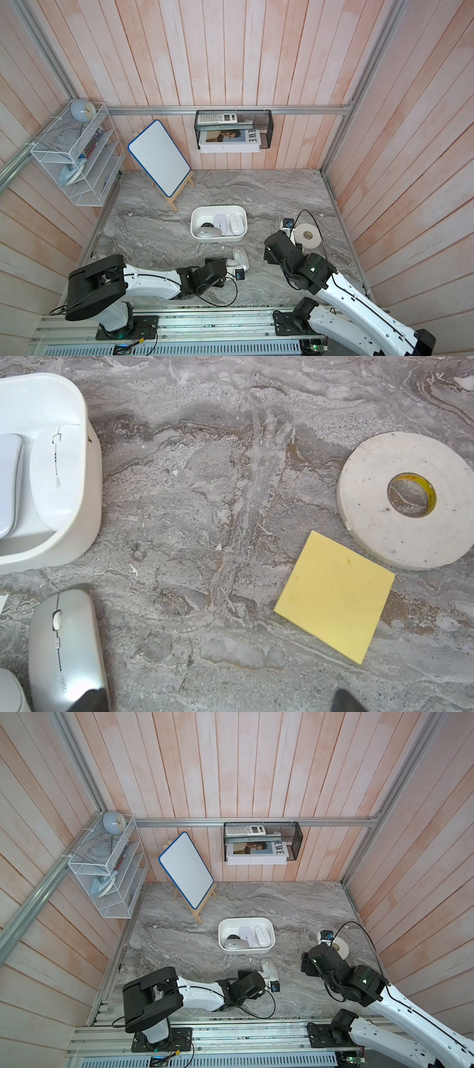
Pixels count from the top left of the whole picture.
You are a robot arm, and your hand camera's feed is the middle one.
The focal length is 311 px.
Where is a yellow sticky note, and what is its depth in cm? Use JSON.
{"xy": [336, 595], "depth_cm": 25.9}
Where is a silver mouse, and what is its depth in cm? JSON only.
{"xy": [64, 638], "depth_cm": 24.9}
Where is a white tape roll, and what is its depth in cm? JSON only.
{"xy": [413, 542], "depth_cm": 26.7}
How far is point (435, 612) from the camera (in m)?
0.258
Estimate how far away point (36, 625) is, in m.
0.258
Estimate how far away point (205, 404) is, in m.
0.342
